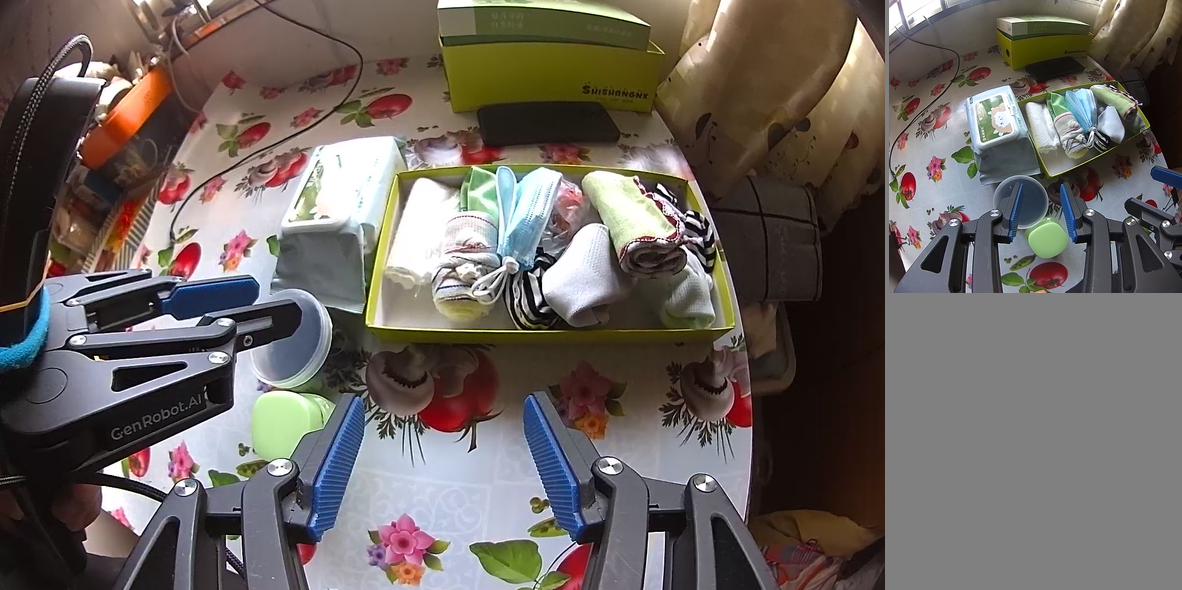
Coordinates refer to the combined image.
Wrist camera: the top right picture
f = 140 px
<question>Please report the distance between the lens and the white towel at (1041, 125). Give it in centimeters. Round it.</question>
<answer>24</answer>
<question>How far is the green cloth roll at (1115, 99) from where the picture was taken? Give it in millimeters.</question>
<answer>229</answer>
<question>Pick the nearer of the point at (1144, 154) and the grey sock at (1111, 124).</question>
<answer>grey sock at (1111, 124)</answer>
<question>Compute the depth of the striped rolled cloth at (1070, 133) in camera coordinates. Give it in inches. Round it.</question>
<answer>9</answer>
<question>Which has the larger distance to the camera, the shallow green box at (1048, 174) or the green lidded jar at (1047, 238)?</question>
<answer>shallow green box</answer>
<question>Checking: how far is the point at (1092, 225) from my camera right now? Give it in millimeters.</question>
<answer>65</answer>
